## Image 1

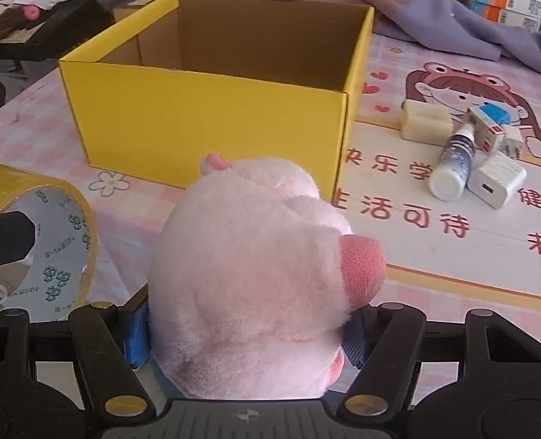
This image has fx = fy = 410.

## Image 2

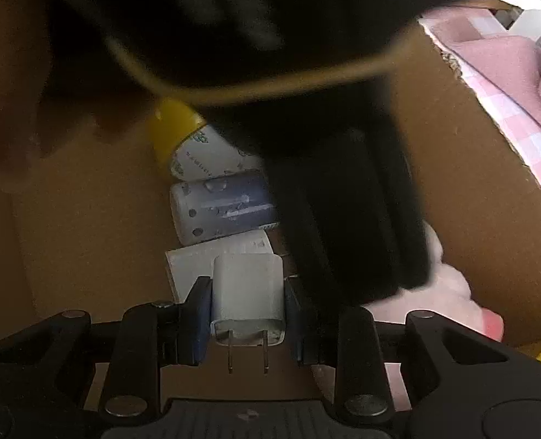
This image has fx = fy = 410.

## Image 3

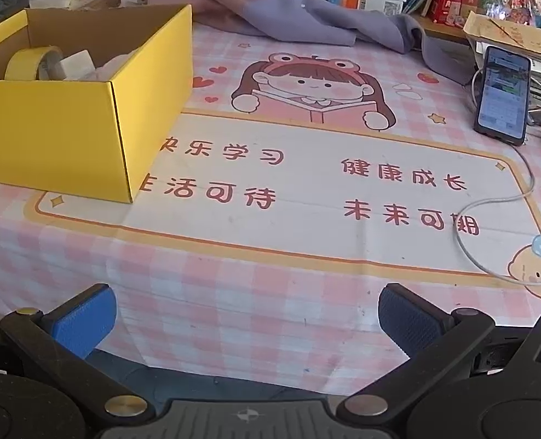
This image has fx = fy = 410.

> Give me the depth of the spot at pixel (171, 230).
Its depth is about 32.9cm.
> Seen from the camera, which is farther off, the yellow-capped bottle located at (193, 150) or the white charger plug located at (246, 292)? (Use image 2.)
The yellow-capped bottle.
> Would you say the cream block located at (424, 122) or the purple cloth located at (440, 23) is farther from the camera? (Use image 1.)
The purple cloth lies farther out.
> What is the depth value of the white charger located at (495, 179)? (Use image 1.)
The depth is 33.6cm.
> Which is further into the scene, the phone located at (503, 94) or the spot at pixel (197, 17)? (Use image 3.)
That's the spot at pixel (197, 17).
